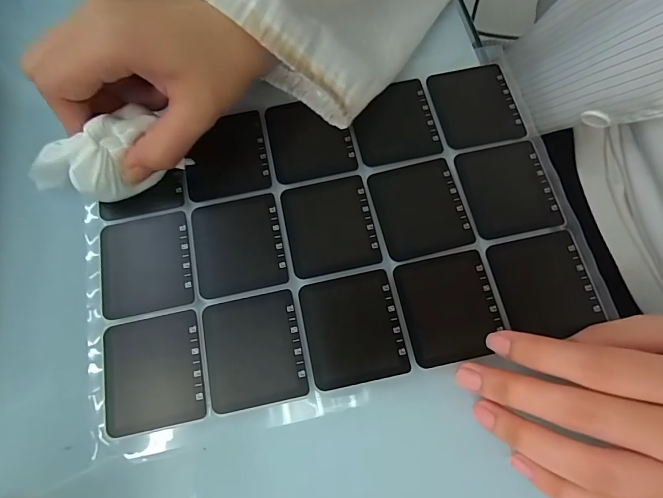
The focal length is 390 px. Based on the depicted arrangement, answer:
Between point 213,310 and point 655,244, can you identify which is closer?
point 213,310

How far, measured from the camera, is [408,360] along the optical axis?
0.201 m

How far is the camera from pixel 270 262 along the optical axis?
0.220 meters

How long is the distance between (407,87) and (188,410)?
0.746 ft

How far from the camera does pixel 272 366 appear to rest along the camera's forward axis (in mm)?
203

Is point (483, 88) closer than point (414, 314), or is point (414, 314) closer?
point (414, 314)

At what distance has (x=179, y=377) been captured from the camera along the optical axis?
0.665 feet

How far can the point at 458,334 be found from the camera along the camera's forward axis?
0.205m

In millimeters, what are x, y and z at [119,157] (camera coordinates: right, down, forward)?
(-114, -49, 209)

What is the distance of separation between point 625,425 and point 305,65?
216mm

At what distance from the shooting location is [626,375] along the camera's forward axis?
0.157 meters

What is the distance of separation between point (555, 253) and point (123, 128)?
9.55 inches

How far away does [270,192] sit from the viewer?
0.765 ft

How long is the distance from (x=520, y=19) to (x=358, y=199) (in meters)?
0.629

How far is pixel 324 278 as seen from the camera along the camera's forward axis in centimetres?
21.6

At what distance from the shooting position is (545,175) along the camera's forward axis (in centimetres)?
23.2

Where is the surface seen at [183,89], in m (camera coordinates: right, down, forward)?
(-0.075, -0.080, 0.198)

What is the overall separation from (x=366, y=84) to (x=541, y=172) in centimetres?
11.5

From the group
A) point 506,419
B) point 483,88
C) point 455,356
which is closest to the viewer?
point 506,419

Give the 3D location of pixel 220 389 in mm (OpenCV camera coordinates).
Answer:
(-56, 72, 200)

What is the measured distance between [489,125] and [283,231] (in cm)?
14.3

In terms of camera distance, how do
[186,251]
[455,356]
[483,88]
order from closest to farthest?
[455,356]
[186,251]
[483,88]

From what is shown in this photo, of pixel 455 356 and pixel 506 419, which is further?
pixel 455 356
